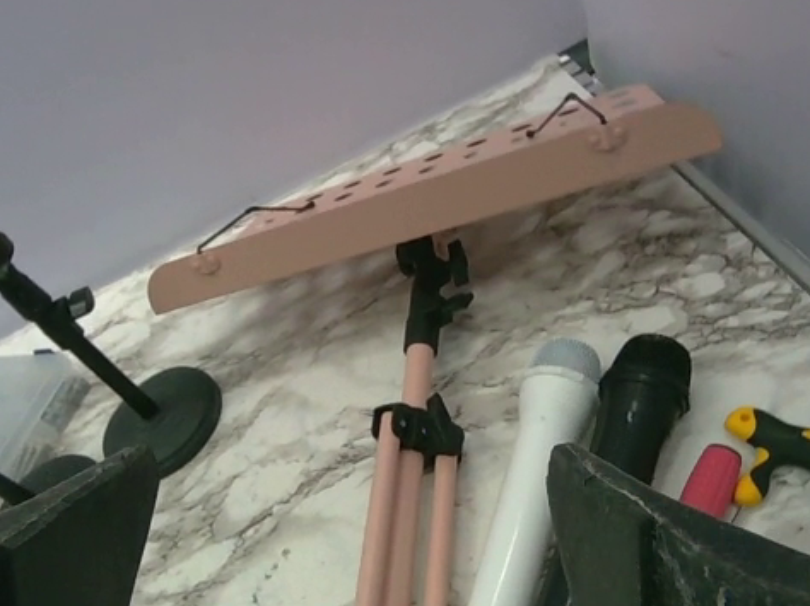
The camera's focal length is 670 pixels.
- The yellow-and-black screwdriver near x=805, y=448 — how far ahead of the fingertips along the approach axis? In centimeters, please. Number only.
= 10.9
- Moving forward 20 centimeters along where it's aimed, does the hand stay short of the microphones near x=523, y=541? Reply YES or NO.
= NO
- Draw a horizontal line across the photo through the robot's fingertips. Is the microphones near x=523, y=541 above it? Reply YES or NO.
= NO
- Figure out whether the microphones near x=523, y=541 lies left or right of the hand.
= right
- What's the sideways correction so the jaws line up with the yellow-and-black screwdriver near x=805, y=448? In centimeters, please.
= 22.8 to the right
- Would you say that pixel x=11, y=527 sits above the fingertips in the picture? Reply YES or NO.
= NO
